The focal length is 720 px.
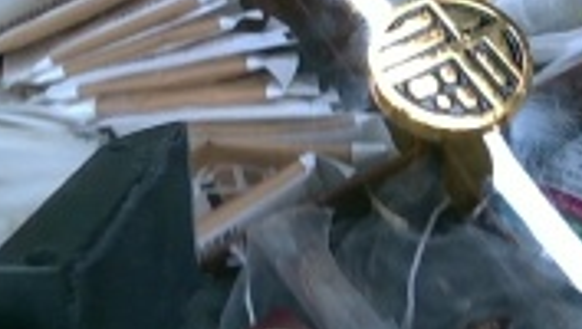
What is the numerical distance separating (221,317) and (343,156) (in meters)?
0.044

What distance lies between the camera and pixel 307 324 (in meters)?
0.142

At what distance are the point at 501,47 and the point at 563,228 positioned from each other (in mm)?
48

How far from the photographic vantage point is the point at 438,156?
0.164m

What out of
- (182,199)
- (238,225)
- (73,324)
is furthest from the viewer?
(238,225)

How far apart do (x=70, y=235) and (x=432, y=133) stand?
0.270 ft

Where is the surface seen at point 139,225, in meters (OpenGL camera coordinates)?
(-0.016, -0.006, -0.079)

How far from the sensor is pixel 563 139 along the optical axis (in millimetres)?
197

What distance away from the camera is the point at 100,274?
70 mm

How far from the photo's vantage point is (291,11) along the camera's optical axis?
0.214m

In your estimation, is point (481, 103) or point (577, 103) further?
point (577, 103)

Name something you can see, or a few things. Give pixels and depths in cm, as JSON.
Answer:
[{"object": "tea bags", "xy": [508, 278], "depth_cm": 14.5}, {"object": "brass knob", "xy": [448, 67], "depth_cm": 13.9}]

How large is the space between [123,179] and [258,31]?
13.2cm

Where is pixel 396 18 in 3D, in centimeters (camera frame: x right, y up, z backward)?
(2.2, 3.0, -14.5)

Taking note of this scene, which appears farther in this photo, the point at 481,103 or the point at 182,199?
the point at 481,103

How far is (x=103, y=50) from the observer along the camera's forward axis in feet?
0.662

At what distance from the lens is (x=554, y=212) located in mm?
162

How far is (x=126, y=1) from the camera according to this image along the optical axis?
0.212 metres
